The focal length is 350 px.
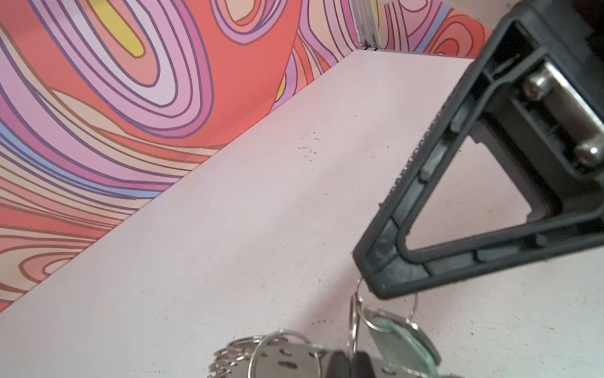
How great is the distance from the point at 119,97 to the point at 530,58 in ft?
2.011

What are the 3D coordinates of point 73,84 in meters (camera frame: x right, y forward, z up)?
(-0.321, 0.549, 0.142)

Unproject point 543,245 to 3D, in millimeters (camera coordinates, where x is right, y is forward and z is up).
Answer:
(65, 88, -14)

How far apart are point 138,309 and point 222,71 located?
0.400m

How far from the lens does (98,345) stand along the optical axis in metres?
0.423

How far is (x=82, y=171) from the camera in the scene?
1.931 ft

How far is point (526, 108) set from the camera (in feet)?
0.301

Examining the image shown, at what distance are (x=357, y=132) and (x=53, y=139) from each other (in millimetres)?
440

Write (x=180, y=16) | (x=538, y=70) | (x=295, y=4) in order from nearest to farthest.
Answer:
(x=538, y=70) < (x=180, y=16) < (x=295, y=4)

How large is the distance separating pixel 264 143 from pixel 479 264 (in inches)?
21.46

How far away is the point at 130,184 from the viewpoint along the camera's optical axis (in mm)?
632

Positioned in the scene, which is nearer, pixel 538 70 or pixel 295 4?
pixel 538 70

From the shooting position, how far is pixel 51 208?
1.903 ft

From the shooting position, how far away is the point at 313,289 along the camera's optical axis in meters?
0.364

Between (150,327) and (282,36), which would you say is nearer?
(150,327)

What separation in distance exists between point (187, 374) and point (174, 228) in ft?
0.732

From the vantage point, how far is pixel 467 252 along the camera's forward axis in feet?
0.313

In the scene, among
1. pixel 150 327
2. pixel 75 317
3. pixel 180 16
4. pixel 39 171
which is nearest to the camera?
pixel 150 327

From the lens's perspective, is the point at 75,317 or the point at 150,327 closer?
the point at 150,327

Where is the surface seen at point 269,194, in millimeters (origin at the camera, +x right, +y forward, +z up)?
(-41, 507, -7)

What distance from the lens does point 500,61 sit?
9.3 cm

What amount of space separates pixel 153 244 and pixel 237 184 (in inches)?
5.35

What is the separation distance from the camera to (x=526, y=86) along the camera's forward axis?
0.088 metres
